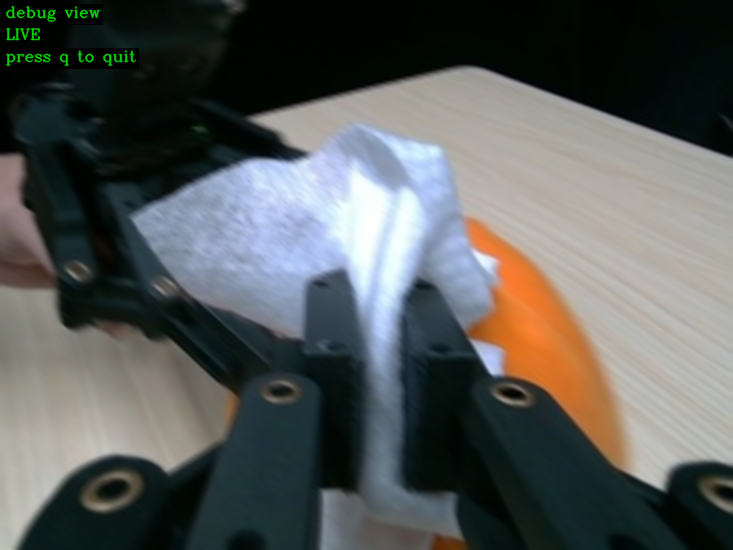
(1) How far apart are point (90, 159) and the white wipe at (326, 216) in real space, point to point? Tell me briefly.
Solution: Roughly 9.0 cm.
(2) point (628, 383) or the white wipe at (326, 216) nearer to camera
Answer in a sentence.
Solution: The white wipe at (326, 216) is closer to the camera.
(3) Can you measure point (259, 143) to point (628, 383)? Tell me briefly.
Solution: Looks like 21.9 cm.
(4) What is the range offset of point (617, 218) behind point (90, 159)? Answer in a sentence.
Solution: My estimate is 24.3 cm.
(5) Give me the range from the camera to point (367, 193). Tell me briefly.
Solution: About 10.8 cm from the camera.
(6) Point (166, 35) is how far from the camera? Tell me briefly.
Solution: About 13.7 cm.
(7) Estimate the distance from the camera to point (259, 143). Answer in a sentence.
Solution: I'd say 19.9 cm.
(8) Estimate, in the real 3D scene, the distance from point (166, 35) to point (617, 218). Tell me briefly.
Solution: Roughly 35.2 cm.
